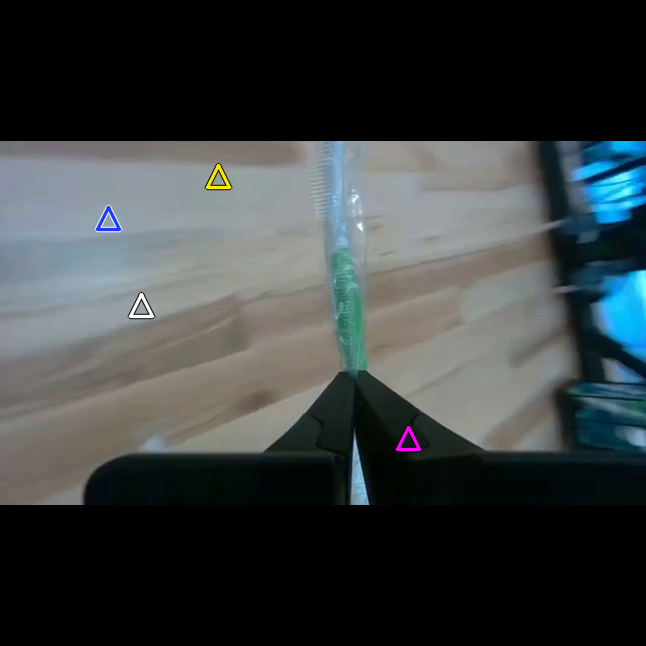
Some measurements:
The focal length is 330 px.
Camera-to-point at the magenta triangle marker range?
~6.3 centimetres
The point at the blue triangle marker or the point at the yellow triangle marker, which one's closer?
the point at the blue triangle marker
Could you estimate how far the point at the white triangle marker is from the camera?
~19.8 centimetres
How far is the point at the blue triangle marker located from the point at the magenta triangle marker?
~21.1 centimetres
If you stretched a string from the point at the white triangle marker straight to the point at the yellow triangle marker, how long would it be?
~10.5 centimetres
